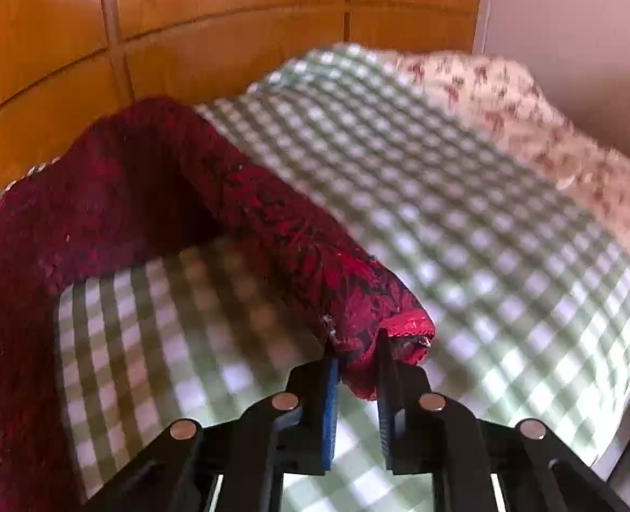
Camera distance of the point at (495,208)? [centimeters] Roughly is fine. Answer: 28 cm
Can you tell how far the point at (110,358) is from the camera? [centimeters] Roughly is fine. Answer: 18 cm
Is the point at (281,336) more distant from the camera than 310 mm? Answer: No
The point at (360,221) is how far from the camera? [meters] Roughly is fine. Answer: 0.27 m
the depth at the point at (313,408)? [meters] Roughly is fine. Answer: 0.08 m
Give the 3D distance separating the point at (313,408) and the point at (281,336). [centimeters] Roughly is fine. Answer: 12 cm
